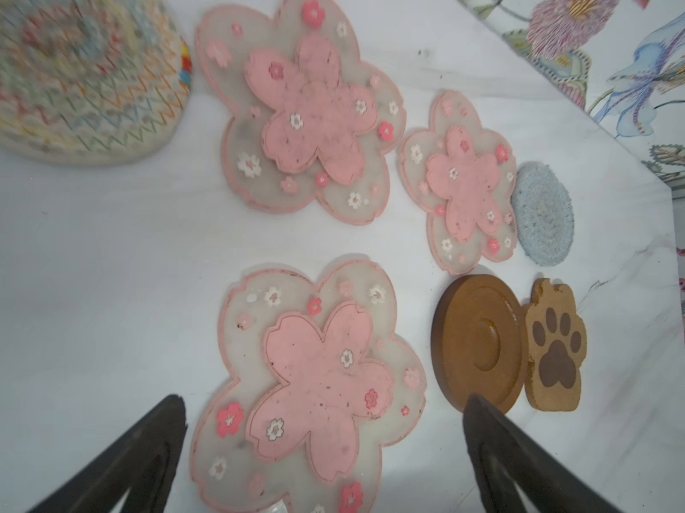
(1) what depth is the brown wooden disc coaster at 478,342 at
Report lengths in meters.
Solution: 0.246 m.
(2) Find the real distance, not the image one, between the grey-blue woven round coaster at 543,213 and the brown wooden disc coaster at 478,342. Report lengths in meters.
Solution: 0.168 m.
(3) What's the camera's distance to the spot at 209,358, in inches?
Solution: 5.9 in.
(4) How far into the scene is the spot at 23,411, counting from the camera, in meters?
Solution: 0.113 m.
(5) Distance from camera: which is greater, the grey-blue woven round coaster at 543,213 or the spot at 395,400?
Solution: The grey-blue woven round coaster at 543,213.
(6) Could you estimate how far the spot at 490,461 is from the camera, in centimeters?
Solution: 8.7 cm.
